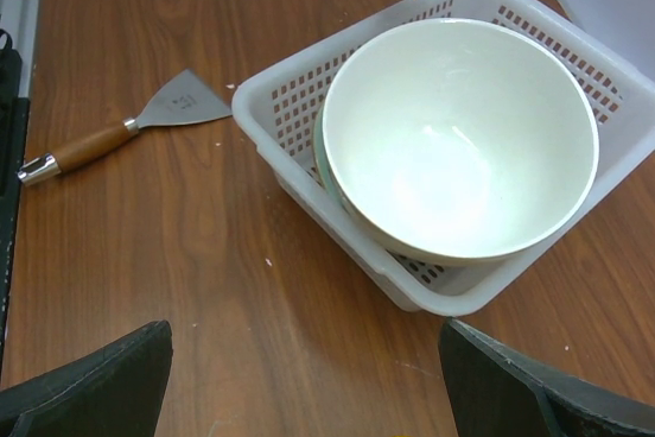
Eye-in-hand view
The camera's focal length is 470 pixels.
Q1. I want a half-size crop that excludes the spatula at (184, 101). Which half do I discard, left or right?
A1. left

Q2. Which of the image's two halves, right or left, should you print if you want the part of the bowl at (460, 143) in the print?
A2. right

